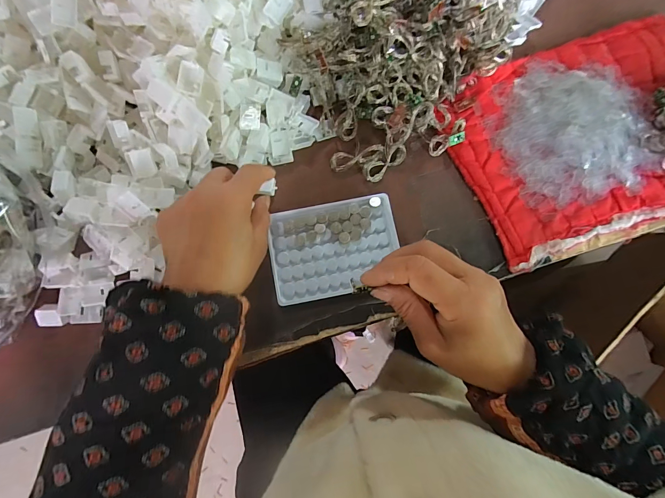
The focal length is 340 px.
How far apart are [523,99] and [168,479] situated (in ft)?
1.532

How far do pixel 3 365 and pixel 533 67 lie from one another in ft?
2.093

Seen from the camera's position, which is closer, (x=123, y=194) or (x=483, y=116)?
(x=123, y=194)

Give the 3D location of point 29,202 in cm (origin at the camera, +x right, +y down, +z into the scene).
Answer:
(-27.7, -4.2, 31.3)

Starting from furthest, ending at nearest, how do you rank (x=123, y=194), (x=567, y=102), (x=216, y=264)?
(x=567, y=102)
(x=123, y=194)
(x=216, y=264)

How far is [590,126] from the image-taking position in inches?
14.06

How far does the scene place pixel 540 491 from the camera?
190 mm

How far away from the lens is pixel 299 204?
0.365 metres

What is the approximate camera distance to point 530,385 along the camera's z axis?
23.4cm

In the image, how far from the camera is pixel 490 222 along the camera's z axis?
0.358 metres

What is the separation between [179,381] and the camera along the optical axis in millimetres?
215

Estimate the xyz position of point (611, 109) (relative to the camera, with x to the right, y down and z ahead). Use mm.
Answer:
(295, -148, 363)

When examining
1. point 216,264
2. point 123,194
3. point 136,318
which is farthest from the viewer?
point 123,194

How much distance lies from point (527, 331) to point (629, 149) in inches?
9.69

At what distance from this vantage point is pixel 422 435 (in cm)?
24.7

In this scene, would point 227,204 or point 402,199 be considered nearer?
point 227,204

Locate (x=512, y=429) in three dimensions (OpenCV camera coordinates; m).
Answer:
(0.130, 0.130, 0.247)

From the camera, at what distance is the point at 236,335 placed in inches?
9.31

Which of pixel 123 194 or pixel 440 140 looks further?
pixel 440 140

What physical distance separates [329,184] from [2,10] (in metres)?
0.342

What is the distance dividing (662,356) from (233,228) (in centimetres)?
116.2

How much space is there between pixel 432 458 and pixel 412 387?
0.790 feet

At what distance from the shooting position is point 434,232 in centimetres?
36.0
